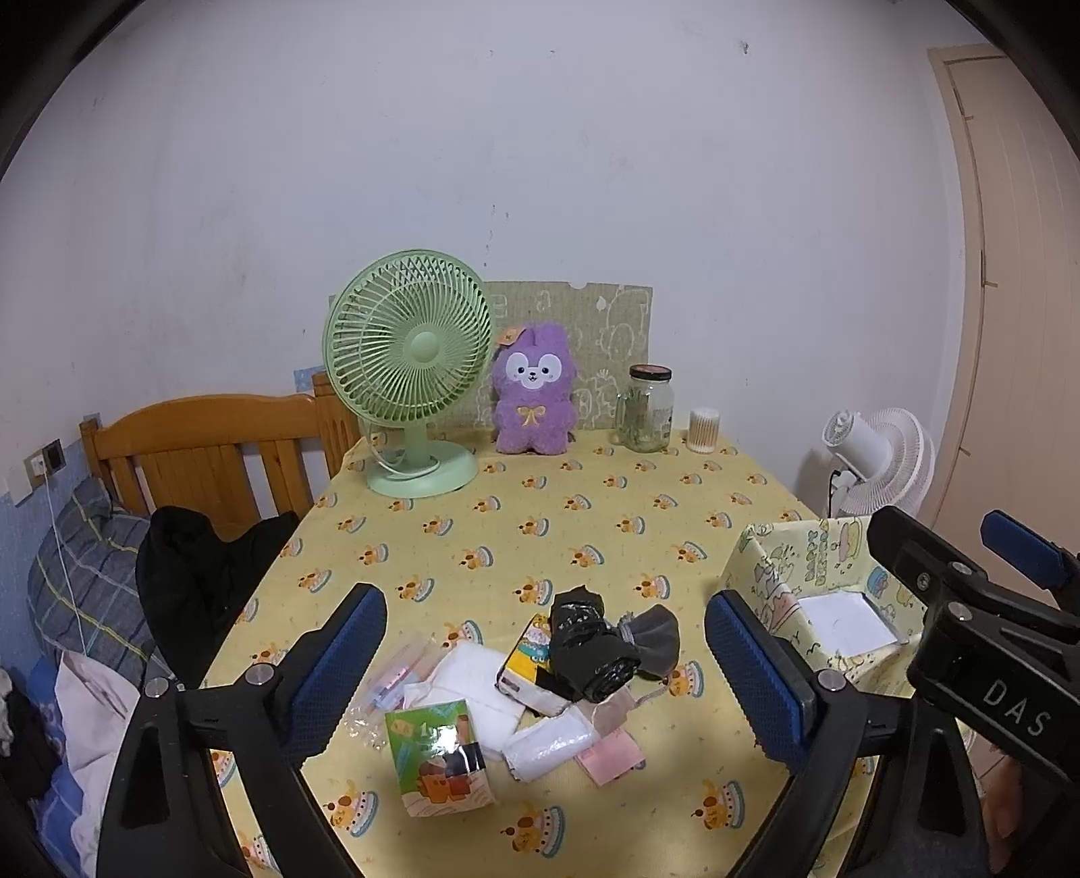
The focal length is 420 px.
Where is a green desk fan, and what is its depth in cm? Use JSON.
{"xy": [406, 340], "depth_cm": 42.4}
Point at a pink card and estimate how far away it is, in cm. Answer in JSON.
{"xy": [616, 754], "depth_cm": 22.3}
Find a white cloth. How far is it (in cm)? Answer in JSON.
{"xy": [466, 675], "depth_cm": 26.8}
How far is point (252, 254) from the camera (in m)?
0.573
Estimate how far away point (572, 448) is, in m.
0.717
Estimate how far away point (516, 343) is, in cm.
67.8
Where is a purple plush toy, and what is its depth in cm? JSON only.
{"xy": [534, 370], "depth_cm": 66.1}
